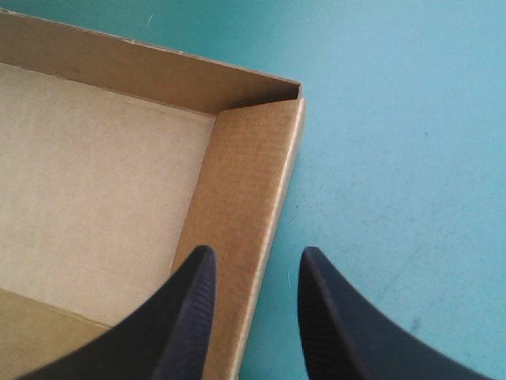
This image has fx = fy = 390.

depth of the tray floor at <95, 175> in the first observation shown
310 mm.
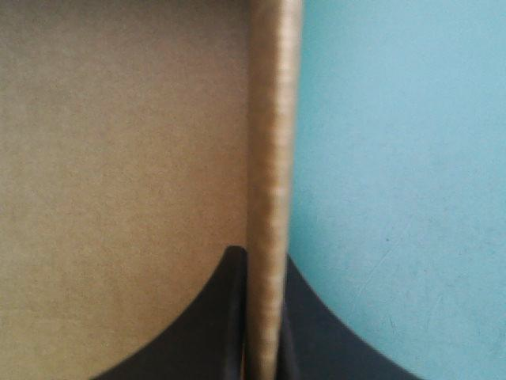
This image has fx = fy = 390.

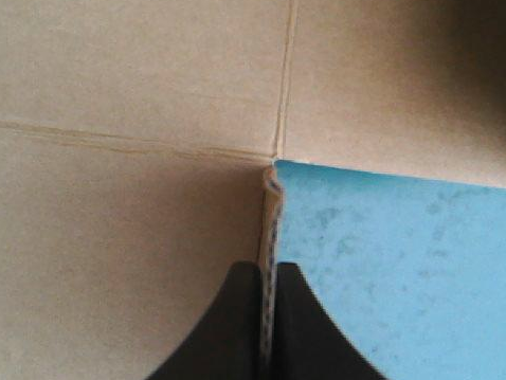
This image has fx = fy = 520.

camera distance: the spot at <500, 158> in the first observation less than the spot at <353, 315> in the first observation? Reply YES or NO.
NO.
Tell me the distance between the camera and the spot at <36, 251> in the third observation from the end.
301 mm.
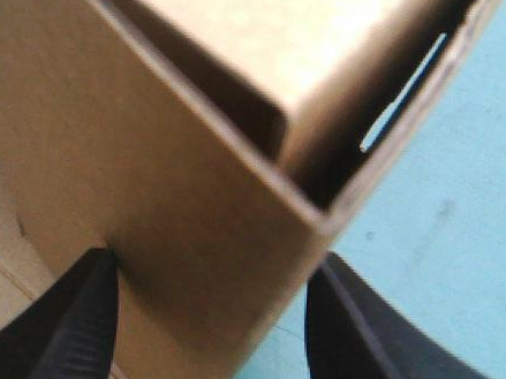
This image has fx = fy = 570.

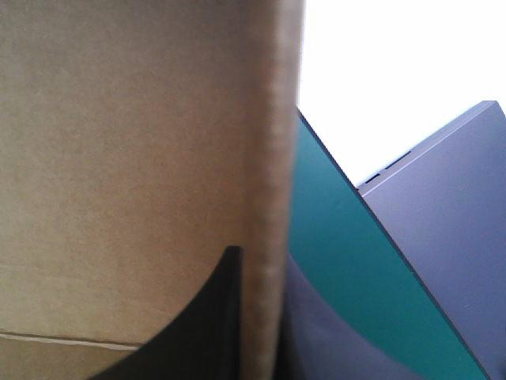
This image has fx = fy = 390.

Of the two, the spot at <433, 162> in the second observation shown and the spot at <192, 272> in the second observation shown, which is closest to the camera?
The spot at <192, 272> in the second observation shown.
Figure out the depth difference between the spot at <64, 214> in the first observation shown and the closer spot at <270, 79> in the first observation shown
91 mm.
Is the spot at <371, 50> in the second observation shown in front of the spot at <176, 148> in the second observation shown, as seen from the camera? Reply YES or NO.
NO.
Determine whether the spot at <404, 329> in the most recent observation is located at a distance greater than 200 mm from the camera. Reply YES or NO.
YES.
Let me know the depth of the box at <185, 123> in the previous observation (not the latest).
65 mm.
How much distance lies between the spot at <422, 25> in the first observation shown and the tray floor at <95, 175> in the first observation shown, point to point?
294 mm.
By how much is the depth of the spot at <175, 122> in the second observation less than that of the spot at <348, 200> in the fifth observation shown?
72 mm.
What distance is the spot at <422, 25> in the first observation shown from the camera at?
329 mm.
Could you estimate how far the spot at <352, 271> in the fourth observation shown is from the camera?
113 mm.
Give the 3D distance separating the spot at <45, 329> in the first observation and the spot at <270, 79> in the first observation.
226 mm.
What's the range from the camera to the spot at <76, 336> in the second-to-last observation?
89 mm.
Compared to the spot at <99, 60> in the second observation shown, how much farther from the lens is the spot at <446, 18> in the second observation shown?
181 mm.
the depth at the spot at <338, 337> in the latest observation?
73 mm.
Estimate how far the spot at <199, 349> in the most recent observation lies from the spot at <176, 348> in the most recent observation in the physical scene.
4 mm.
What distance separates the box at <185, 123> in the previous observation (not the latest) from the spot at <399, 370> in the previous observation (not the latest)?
44 mm.
